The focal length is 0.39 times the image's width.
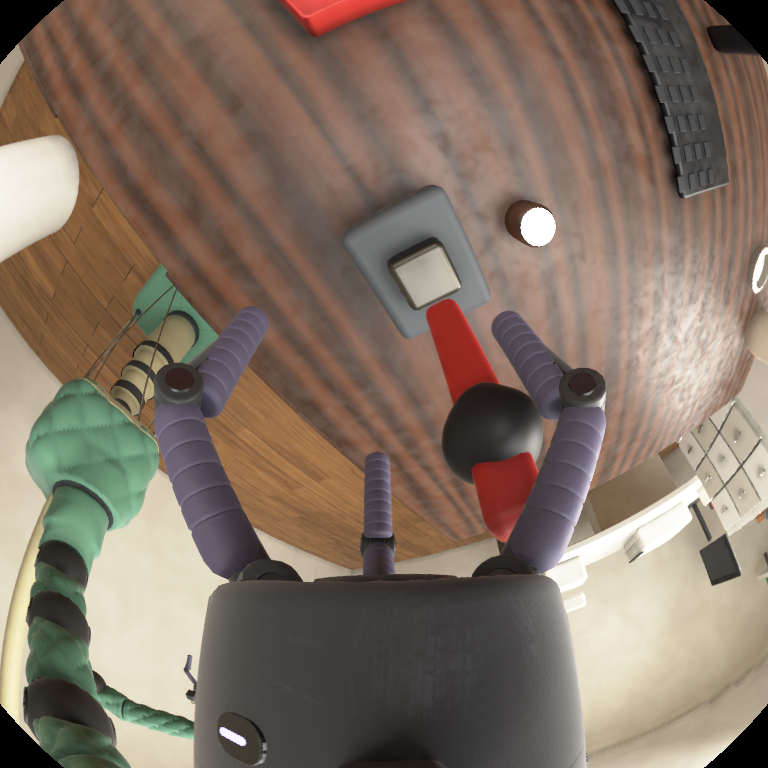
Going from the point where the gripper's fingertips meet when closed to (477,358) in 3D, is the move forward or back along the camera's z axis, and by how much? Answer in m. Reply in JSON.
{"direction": "forward", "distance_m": 0.022}

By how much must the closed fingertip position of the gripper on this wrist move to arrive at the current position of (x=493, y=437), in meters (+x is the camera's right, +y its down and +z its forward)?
(0.043, 0.023, -0.024)

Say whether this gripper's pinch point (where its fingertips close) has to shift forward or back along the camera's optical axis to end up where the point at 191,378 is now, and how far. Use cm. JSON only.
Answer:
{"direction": "back", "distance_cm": 6.4}

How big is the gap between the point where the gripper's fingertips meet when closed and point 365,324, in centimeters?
29.4

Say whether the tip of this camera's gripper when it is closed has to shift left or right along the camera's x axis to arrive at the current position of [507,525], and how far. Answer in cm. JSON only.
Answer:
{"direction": "right", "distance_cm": 4.5}

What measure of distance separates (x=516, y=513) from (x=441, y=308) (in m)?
0.15

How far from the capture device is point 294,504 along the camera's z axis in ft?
7.62

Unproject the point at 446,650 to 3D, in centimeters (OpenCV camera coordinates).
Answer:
(0.7, 3.2, 2.5)

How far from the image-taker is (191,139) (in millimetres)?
223

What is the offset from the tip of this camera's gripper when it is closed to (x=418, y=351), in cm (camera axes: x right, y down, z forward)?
(5.3, -4.6, 31.5)

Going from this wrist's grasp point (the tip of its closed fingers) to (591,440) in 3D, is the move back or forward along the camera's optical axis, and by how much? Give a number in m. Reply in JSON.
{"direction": "back", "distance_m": 0.070}

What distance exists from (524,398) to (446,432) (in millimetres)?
36

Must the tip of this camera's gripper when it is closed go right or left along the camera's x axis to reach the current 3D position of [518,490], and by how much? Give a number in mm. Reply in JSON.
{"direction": "right", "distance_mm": 49}

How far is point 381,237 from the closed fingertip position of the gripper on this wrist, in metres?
0.20

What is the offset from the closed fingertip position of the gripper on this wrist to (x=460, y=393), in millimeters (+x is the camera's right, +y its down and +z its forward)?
(39, 7, 12)

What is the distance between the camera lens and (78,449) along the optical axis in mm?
390

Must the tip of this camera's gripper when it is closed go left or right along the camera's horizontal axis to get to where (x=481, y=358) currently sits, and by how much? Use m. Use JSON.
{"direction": "right", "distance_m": 0.053}

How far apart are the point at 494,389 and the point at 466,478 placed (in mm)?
40

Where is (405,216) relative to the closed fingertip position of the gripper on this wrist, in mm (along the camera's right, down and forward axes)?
(23, -159, 130)

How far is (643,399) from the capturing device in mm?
551
